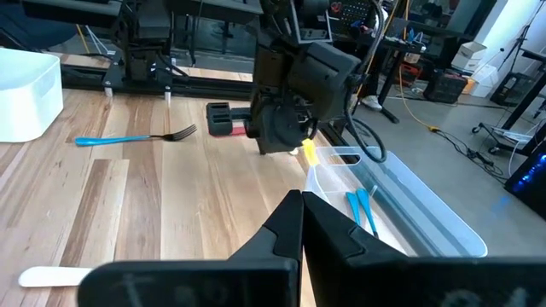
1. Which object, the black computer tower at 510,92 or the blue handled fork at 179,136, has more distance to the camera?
black computer tower
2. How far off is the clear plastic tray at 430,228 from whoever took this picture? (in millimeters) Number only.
363
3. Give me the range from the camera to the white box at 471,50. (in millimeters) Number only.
4656
